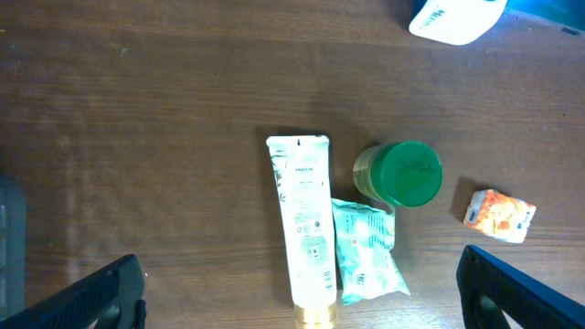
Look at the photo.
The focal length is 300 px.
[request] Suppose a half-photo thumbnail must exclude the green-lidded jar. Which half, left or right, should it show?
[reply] left
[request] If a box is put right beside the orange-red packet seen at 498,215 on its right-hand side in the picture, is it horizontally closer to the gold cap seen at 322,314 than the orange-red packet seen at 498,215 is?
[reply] no
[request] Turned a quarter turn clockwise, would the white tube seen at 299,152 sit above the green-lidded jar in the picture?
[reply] yes
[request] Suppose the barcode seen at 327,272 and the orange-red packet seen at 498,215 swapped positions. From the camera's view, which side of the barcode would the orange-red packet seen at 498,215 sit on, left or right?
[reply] left
